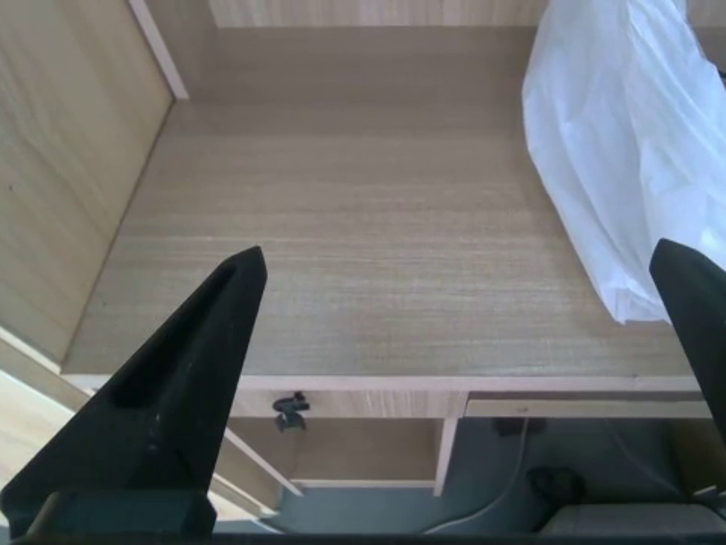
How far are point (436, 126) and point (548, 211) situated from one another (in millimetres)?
150

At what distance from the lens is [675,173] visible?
305mm

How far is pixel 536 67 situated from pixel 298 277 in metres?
0.287

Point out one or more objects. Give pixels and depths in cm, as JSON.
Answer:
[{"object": "bag", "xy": [652, 152], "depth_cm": 31.8}]

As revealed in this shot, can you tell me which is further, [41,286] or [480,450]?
[480,450]

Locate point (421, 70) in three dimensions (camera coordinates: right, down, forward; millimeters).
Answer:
(66, -231, 559)

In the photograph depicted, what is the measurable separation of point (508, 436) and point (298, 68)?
785mm

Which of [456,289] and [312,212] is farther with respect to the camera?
[312,212]

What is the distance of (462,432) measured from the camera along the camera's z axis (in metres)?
0.985

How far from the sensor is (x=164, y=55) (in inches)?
19.83

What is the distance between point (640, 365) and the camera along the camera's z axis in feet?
1.148

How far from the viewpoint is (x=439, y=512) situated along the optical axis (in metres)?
0.902

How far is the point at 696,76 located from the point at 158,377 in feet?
1.156

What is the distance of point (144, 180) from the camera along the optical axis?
479 mm

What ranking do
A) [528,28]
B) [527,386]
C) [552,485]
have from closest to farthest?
1. [527,386]
2. [528,28]
3. [552,485]

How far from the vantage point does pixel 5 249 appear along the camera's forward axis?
33.4 centimetres

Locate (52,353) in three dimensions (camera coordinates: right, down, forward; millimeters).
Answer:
(-229, 60, 378)

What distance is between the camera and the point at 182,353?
9.4 cm
